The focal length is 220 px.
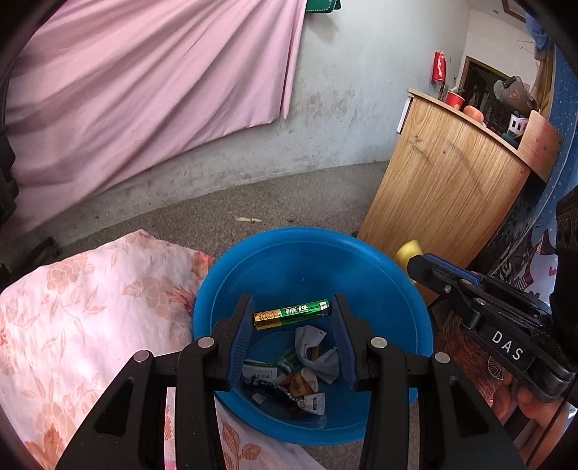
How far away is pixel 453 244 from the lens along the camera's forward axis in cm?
54.3

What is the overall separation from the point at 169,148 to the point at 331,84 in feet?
3.323

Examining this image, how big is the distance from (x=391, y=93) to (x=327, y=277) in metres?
1.916

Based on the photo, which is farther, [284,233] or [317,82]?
[317,82]

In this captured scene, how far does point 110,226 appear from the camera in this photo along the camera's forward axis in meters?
0.827

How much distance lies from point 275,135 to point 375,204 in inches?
28.84

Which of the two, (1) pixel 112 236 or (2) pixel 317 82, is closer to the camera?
(1) pixel 112 236

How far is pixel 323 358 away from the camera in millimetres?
397

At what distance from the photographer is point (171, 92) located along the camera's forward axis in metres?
0.610

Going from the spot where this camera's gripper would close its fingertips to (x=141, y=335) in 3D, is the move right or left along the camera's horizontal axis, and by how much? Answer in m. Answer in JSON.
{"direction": "left", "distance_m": 0.118}

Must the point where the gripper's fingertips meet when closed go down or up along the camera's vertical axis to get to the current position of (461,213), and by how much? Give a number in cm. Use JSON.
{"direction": "up", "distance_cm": 12.2}

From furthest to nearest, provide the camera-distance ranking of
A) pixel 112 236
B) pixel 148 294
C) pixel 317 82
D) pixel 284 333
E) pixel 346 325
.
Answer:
pixel 317 82, pixel 112 236, pixel 284 333, pixel 148 294, pixel 346 325

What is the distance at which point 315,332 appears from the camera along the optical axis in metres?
0.429

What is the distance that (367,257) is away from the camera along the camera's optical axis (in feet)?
0.997

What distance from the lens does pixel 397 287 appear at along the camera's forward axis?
273 millimetres

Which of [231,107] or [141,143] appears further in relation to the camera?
[231,107]

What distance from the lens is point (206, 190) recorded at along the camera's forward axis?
1.105 metres

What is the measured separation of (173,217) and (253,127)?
60.5 centimetres

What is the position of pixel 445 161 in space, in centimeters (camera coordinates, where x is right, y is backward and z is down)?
(43.7, -47.9, -22.9)

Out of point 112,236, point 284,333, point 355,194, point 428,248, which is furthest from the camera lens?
point 355,194

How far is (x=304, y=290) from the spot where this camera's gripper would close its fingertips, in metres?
0.254

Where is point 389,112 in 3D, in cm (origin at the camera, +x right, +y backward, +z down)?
(90.1, -159.8, -117.9)

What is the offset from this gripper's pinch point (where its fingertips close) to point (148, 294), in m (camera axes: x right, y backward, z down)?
(-0.131, -0.041, 0.013)

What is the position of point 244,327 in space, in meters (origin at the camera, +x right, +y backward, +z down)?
(-0.020, -0.091, 0.036)

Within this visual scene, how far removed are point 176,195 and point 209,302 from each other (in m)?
0.980

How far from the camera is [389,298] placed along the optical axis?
11.08 inches

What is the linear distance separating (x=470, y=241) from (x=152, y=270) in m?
0.738
